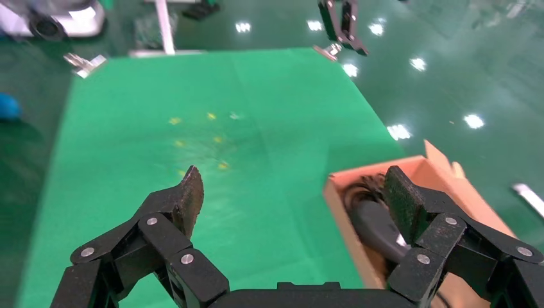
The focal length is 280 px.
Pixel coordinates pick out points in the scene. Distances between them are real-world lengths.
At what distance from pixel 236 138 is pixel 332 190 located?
19.6cm

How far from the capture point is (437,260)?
0.080m

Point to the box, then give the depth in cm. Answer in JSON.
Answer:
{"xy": [343, 202], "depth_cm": 41.0}

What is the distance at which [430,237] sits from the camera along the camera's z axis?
0.090 metres

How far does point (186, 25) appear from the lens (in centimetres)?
223.4

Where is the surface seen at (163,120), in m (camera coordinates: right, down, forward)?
(-0.200, -0.067, 0.508)

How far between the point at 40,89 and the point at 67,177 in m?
1.617

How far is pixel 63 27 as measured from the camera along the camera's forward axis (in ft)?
6.011

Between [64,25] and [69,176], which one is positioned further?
[64,25]

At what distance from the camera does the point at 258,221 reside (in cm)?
40.3

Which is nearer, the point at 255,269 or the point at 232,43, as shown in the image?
the point at 255,269

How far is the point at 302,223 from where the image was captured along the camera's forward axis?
41.0cm

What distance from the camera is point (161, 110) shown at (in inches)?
20.58

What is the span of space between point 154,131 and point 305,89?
33.2 centimetres

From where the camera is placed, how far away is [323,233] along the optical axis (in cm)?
40.5

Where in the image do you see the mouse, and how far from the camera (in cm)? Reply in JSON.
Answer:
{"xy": [379, 226], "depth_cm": 36.2}

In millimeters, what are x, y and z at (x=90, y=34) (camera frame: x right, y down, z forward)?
(-1302, -869, 1970)

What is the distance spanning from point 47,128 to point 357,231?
1.668 meters

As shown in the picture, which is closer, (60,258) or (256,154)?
(60,258)
